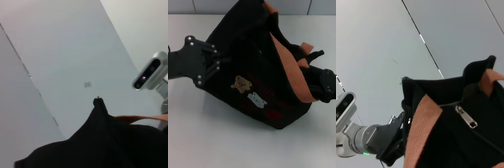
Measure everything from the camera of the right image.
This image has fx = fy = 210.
When you look at this picture and think about how far things are from the camera, which would you say is nearer, pixel column 477, row 52 or pixel column 408, row 7?
A) pixel column 408, row 7
B) pixel column 477, row 52
B) pixel column 477, row 52
How do pixel column 359, row 36 and pixel column 484, row 53 compare, which is closer to the camera?
A) pixel column 484, row 53
B) pixel column 359, row 36
A) pixel column 484, row 53
What depth does the camera see pixel column 341, row 51 at?
A) 80.8 centimeters
B) 38.0 centimeters
A) 80.8 centimeters
the depth at pixel column 391, row 83?
A) 85.4 centimeters
B) 134.4 centimeters
C) 54.2 centimeters
A) 85.4 centimeters
Compute the depth of pixel column 344, row 64 in camera coordinates.
A) 120.4 centimeters
B) 80.3 centimeters
C) 270.6 centimeters
D) 180.5 centimeters
B) 80.3 centimeters
